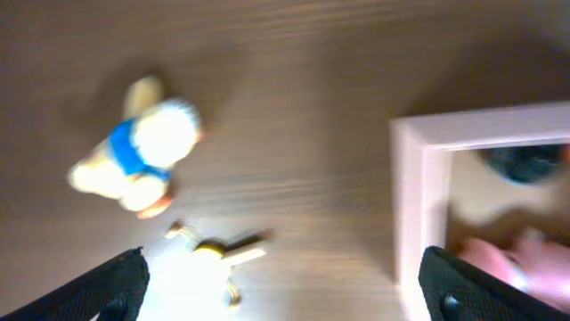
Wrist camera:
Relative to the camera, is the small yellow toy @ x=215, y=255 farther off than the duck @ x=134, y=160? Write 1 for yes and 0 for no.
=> 1
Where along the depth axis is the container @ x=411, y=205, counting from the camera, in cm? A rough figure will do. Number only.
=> 28
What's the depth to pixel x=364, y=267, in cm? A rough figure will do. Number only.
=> 31
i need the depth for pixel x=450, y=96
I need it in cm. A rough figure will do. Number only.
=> 25
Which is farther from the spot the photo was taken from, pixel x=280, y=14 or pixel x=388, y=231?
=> pixel x=388, y=231
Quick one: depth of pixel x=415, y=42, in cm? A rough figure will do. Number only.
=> 24
